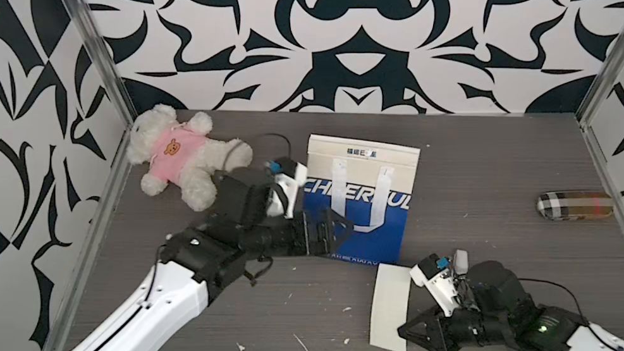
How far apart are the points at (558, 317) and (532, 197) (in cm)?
47.7
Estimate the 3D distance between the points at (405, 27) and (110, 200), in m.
0.785
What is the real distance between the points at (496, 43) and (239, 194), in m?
0.792
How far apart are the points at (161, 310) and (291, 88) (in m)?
0.791
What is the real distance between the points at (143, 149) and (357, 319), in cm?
59.5
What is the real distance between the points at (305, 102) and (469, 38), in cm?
43.1
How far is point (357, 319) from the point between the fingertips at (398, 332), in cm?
13.3
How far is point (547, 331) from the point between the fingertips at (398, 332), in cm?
25.3
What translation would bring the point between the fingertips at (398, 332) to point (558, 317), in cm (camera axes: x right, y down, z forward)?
18.8, -7.6, -16.5
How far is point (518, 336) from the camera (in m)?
0.642
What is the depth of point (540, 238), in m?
1.025
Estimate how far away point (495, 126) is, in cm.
125.3
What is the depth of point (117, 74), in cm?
115.2
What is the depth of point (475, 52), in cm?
113.3
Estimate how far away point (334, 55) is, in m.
1.137
